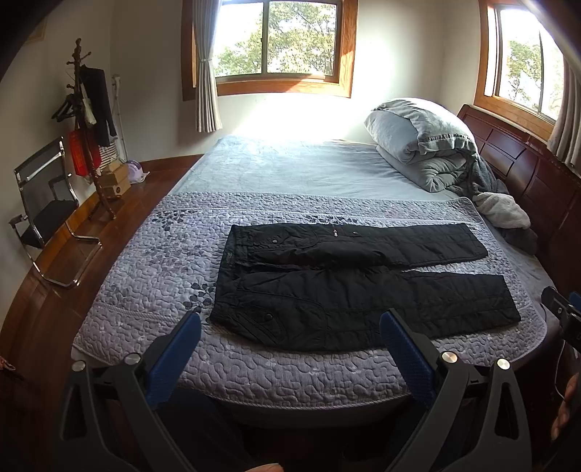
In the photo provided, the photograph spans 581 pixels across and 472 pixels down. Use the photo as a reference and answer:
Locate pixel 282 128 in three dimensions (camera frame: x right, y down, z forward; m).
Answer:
(-0.075, -1.171, 1.998)

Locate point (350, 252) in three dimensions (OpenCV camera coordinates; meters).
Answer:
(0.164, 0.017, 0.586)

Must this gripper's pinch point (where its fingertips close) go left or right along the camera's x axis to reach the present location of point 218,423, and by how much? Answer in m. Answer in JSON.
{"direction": "left", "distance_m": 0.123}

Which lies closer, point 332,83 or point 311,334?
point 311,334

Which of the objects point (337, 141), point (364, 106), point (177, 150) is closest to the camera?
point (337, 141)

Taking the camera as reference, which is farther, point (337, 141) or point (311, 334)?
point (337, 141)

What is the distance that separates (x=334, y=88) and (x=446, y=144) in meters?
1.341

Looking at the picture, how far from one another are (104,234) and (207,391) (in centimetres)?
180.6

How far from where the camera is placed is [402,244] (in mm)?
659

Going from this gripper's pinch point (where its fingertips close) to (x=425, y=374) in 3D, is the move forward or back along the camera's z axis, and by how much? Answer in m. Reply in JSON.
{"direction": "back", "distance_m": 0.064}

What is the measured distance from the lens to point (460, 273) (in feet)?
1.881

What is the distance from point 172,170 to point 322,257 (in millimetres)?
2393

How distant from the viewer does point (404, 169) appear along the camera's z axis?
3.672ft

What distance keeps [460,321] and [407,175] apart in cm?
92.6

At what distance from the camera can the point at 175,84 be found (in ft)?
5.231

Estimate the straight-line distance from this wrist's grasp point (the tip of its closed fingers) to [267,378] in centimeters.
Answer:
32.9

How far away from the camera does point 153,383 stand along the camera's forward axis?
0.204 ft

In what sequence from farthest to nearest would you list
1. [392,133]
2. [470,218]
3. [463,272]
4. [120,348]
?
[392,133] > [470,218] > [463,272] > [120,348]

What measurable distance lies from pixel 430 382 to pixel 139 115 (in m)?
2.839

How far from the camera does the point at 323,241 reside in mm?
641

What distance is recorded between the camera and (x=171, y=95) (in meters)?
1.669

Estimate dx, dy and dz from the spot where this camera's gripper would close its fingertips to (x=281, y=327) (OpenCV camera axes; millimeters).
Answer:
(-16, 135, 315)

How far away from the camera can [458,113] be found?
136.7 centimetres

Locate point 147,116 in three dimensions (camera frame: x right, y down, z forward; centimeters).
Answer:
(-156.3, -142.7, 177.1)

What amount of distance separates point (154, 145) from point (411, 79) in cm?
290.3

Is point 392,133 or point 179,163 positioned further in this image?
point 179,163

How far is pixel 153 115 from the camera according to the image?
1.779 m
